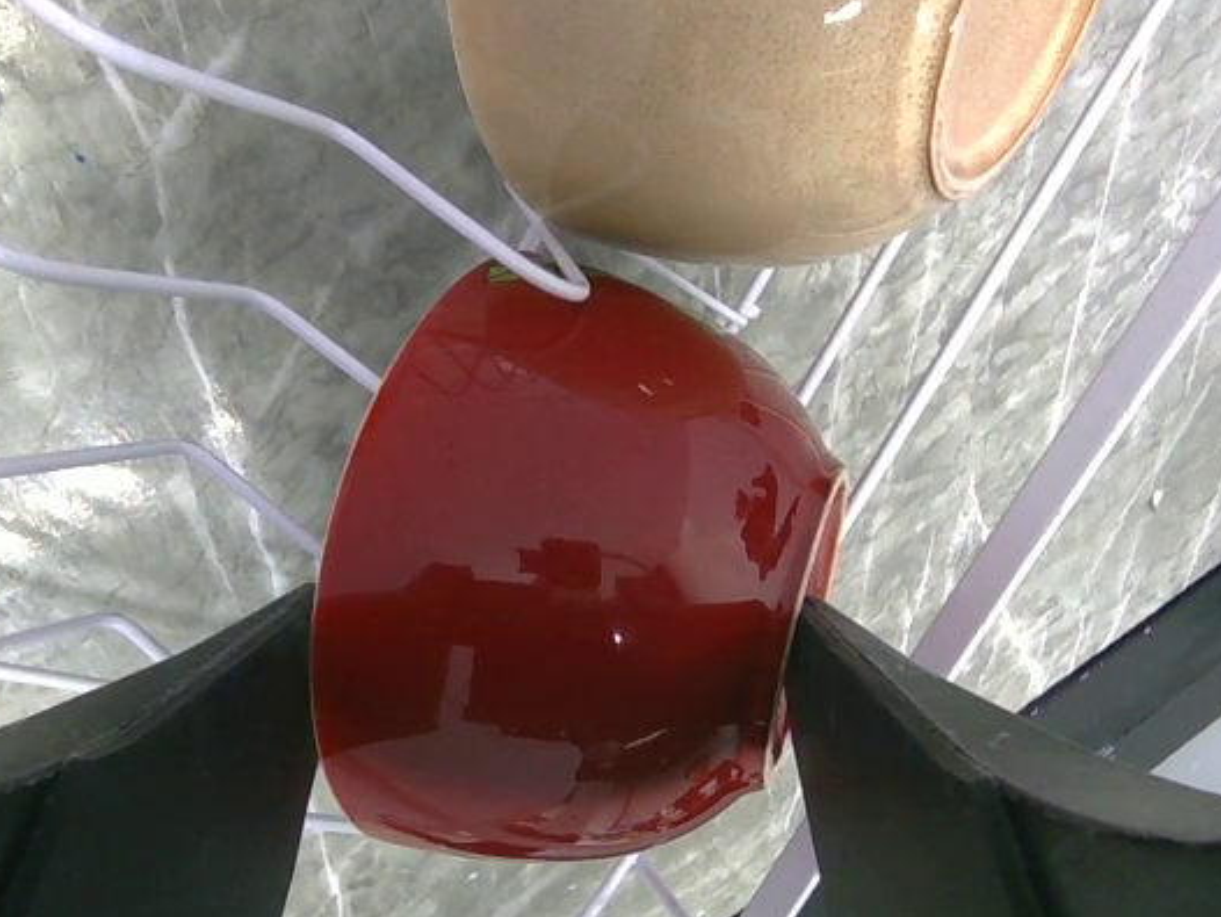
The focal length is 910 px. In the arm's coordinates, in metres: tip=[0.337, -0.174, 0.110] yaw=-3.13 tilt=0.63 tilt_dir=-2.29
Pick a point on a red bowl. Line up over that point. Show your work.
Red bowl: pixel (583, 537)
Going straight down, the gripper lands at: (561, 610)
Error right in the picture ≈ -0.004 m
Error up in the picture ≈ 0.022 m
Picture right, in the arm's axes = (cos(yaw), sin(yaw)) = (cos(-3.13), sin(-3.13)) = (-1.000, -0.012)
Picture up, in the arm's axes = (-sin(yaw), cos(yaw)) = (0.012, -1.000)
Move = error right · picture right + error up · picture up = -0.004 · (-1.000, -0.012) + 0.022 · (0.012, -1.000) = (0.004, -0.022) m
Goal = tip + move = (0.337, -0.174) + (0.004, -0.022) = (0.341, -0.196) m
Length of the move = √(0.004² + (-0.022)²) = 0.022 m
Lined up to begin with (within 0.02 m)? 0.022 ≥ 0.02, so no
